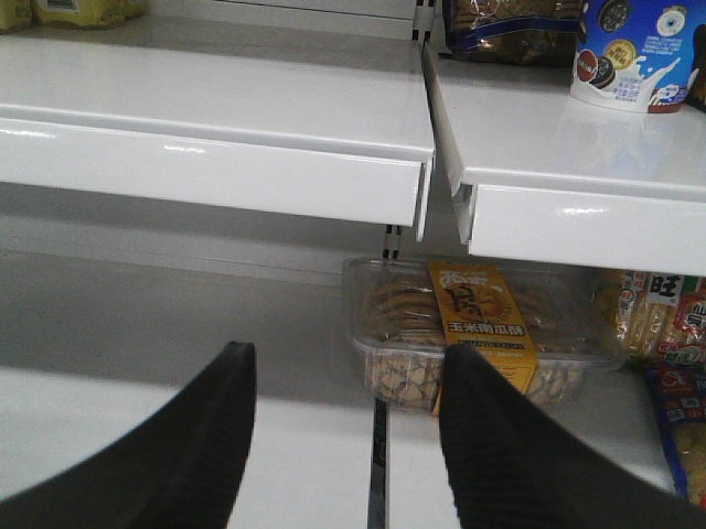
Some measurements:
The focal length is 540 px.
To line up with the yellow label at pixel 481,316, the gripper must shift right.
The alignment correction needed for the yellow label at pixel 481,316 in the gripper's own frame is 11.8 centimeters to the right and 16.0 centimeters down.
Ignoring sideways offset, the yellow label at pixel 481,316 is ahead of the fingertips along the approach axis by 32.5 centimeters.
